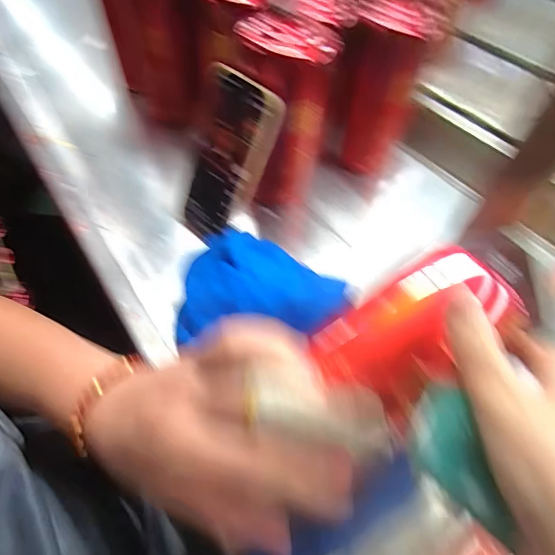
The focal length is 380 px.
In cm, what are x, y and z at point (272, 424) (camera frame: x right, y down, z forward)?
(-0.2, 6.7, 17.2)

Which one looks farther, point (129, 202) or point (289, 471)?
point (129, 202)

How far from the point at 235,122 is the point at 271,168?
0.072m

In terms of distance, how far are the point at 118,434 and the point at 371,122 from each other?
41.4 centimetres

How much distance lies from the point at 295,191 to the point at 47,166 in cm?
29.5

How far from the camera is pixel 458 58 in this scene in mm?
599

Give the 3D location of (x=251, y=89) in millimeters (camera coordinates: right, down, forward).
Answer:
(-23, -164, 328)

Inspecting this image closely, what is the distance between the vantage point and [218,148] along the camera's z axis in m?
0.364

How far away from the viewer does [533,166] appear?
0.229 m

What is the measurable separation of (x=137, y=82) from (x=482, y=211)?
0.552m

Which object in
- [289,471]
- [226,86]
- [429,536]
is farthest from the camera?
[226,86]

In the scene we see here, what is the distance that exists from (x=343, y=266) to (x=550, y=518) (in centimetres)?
34.3

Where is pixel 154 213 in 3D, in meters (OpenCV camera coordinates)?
(-0.138, -0.072, 0.422)

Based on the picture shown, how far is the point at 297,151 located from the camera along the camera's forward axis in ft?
1.280

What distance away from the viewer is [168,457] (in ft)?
0.595

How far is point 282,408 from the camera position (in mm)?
171

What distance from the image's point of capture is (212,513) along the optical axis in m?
0.198

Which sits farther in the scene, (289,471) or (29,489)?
(29,489)

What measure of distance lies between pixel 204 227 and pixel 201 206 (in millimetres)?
22

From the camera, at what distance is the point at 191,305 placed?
1.106 feet

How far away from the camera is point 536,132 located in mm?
216

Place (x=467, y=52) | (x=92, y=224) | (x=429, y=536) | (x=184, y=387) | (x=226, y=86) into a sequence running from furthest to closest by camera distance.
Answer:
(x=467, y=52) > (x=92, y=224) > (x=226, y=86) > (x=429, y=536) > (x=184, y=387)
